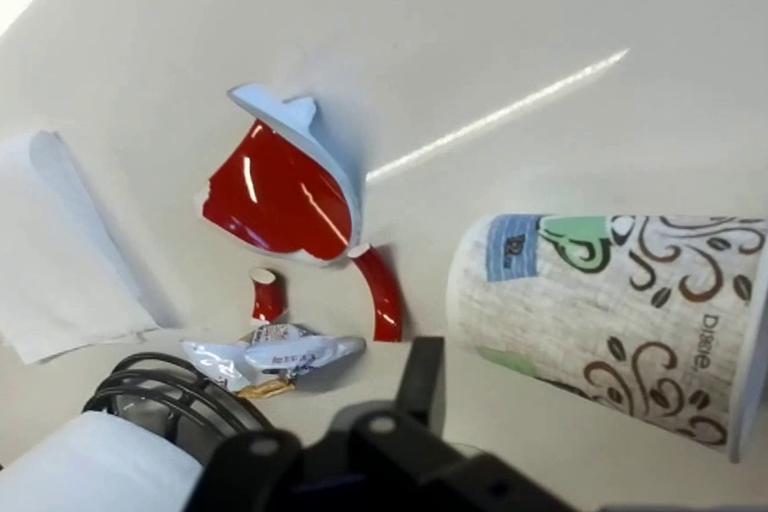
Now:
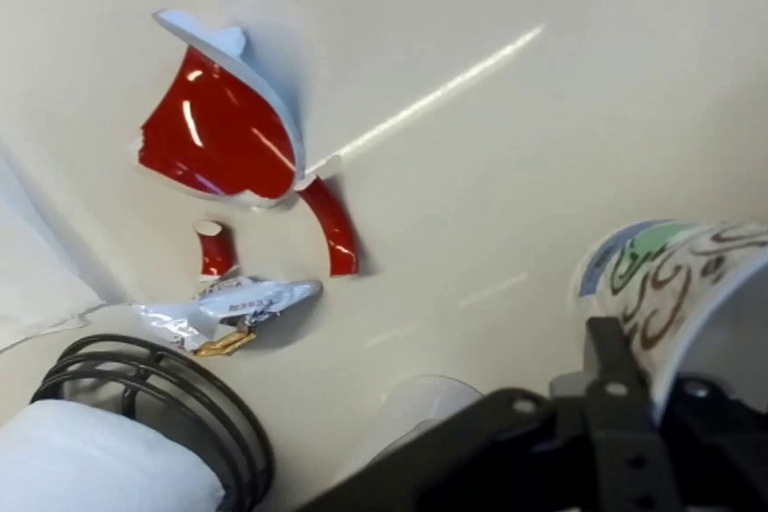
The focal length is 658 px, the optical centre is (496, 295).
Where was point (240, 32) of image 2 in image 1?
[311, 103]
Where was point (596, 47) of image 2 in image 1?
[663, 161]
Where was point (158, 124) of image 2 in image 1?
[222, 179]
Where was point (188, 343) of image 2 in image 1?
[231, 385]
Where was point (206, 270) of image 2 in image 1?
[256, 315]
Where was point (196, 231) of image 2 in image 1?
[251, 278]
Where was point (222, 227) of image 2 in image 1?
[277, 276]
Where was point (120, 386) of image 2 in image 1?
[165, 407]
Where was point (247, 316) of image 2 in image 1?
[289, 370]
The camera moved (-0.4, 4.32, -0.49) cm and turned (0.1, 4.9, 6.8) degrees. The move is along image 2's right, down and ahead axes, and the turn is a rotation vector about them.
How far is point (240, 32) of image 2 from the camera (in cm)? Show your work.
Match in image 1: (311, 103)
Lens distortion: small
Corrected for the turn = (311, 103) rotated by (-0.1, -4.9, -6.8) degrees = (227, 126)
Shift in y = 126 - 32 = 94 px
Pixels from centre = 126 - 295 = -169 px
Depth = (focal length * move down - pixels from centre * move ahead) / shift = (658 * 4.32 - (-169) * (-0.49)) / 94 = (2842.56 - 82.81) / 94 = 2759.75 / 94 = 29.4 cm
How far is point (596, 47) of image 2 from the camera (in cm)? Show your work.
Match in image 1: (663, 161)
Lens distortion: small
Corrected for the turn = (663, 161) rotated by (-0.1, -4.9, -6.8) degrees = (588, 149)
Shift in y = 149 - 47 = 102 px
Pixels from centre = 149 - 295 = -146 px
Depth = (focal length * move down - pixels from centre * move ahead) / shift = (658 * 4.32 - (-146) * (-0.49)) / 102 = (2842.56 - 71.54) / 102 = 2771.02 / 102 = 27.2 cm
